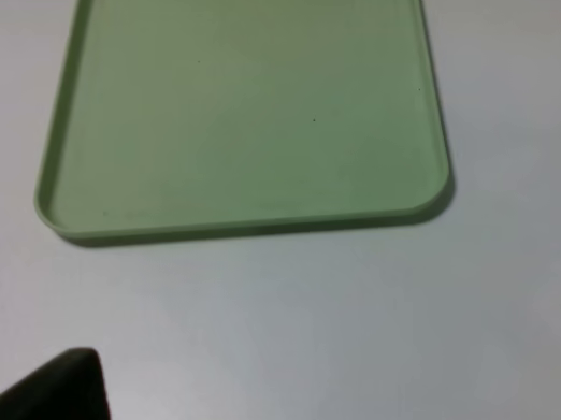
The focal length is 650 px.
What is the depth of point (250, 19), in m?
0.521
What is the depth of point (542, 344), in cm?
37.5
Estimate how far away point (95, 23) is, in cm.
52.4
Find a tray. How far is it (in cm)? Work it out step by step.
Pixel: (248, 107)
Endpoints: (55, 106), (440, 106)
Apparent size = 440 − 55 = 385 px
Actual size ≈ 27.5 cm
Depth = focal length × actual size / apparent size = 650 × 27.5 / 385 = 46.4 cm
